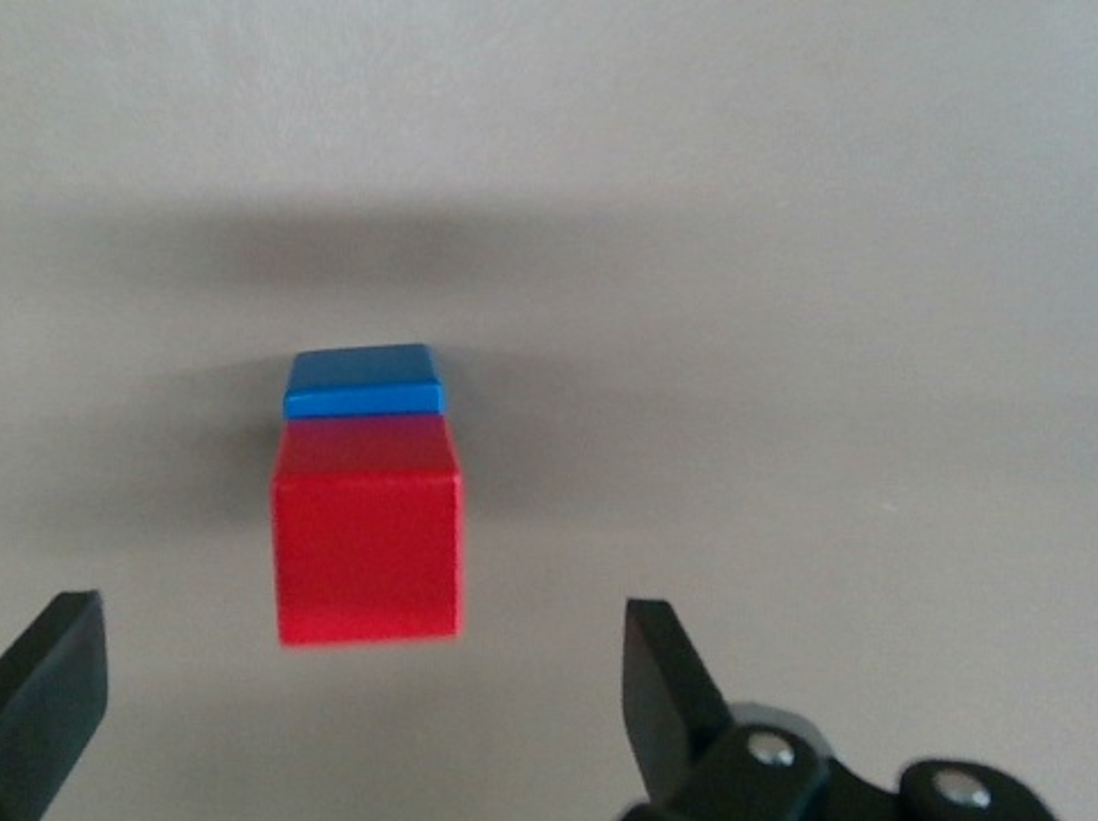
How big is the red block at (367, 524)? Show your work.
Physical size: about 6.2 cm
Edges: (363, 419), (373, 640)
Size in pixels = sqrt((373 - 363)^2 + (640 - 419)^2) = 221 px
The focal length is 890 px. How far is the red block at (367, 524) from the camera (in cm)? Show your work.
Depth = focal length * physical size / size in pixels = 890 * 6.2 / 221 = 25.0 cm
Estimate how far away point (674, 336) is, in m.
0.328
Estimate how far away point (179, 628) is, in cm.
33.3
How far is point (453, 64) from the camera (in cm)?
30.3
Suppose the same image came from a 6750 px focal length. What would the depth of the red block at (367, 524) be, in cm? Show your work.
Depth = focal length * physical size / size in pixels = 6750 * 6.2 / 221 = 189.4 cm
